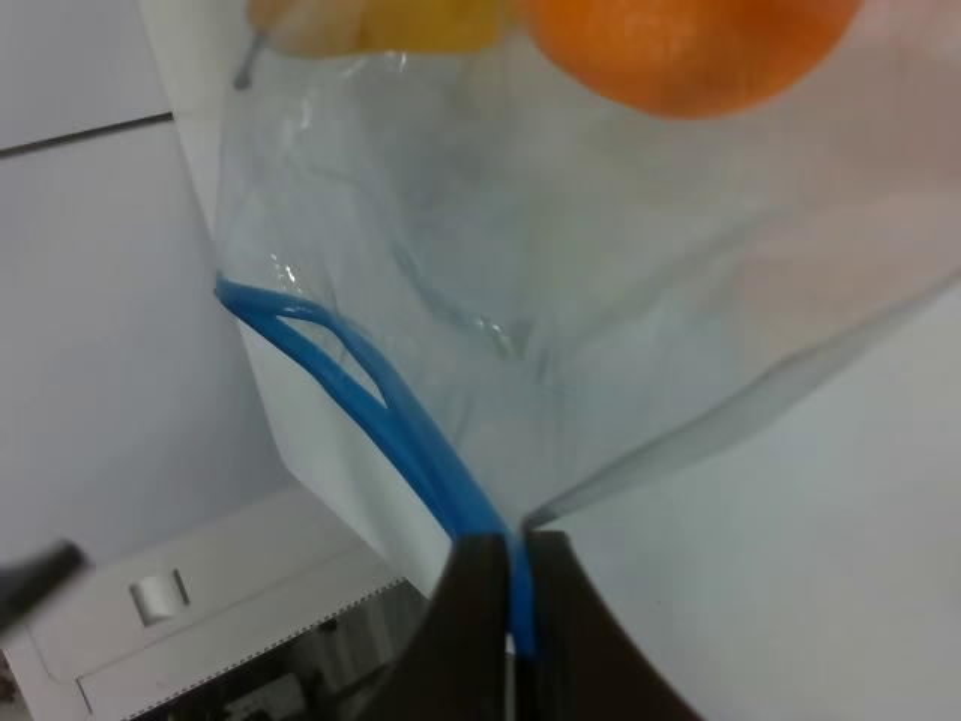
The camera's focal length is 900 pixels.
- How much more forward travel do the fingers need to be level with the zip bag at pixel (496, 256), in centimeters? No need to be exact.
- 21cm
